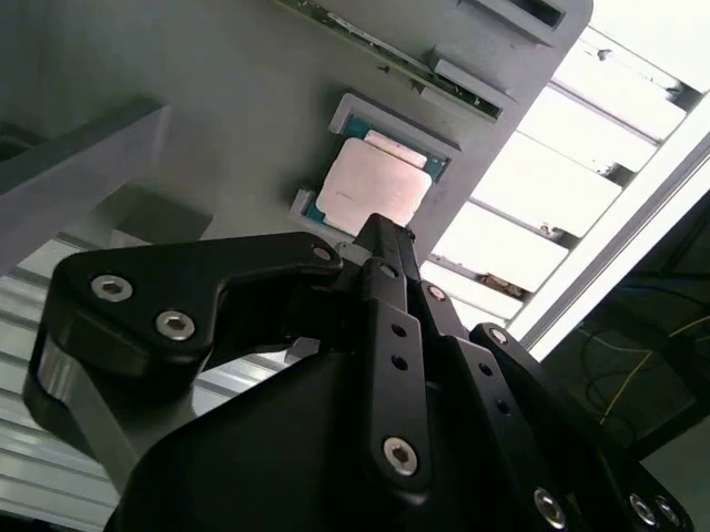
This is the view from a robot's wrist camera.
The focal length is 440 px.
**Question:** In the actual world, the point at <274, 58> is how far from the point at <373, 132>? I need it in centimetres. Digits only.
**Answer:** 5.2

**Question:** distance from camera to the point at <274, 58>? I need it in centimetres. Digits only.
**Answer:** 18.4

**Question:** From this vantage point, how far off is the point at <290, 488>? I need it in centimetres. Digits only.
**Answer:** 6.1

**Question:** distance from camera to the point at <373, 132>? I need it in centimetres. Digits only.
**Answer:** 18.6

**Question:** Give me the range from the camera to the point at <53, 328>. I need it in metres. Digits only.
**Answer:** 0.071

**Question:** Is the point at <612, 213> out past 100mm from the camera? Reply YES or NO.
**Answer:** YES

